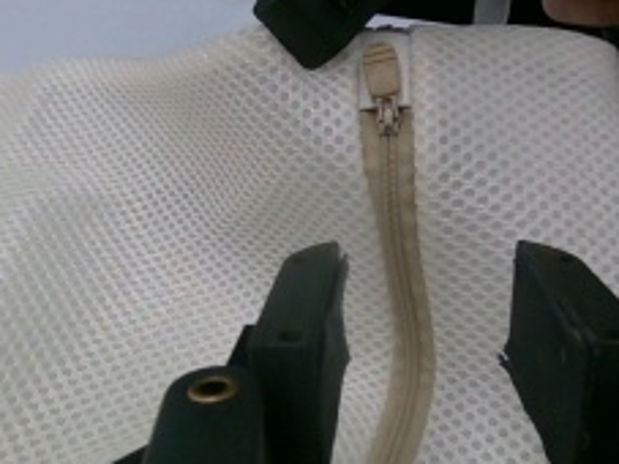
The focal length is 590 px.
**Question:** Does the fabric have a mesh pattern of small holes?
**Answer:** Yes, the fabric has a mesh pattern of small holes.

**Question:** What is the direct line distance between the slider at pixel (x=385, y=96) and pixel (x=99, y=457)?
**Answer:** around 5.1 in

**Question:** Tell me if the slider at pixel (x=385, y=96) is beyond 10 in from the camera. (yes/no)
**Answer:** no

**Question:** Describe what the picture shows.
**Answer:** A white mesh fabric item with a beige zipper running down it is seen between the dark jaws of a gripper.

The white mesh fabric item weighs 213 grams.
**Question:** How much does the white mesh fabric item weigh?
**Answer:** The white mesh fabric item weighs 213 grams.

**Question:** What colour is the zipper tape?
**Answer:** The zipper tape is beige.

